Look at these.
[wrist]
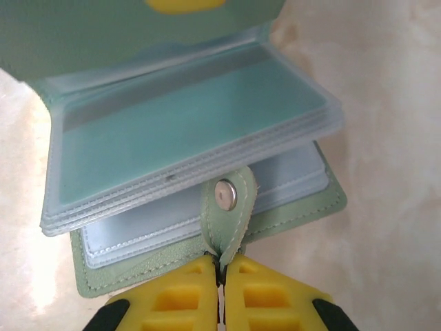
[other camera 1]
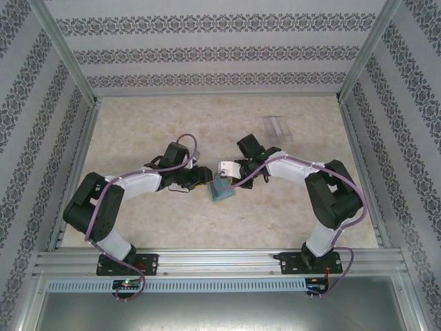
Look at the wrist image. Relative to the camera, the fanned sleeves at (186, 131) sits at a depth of 86 mm.
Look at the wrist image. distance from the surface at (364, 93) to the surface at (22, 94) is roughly 162 mm
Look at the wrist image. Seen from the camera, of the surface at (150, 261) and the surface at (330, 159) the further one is the surface at (330, 159).
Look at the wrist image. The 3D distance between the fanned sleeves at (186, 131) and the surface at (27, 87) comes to 84 mm.
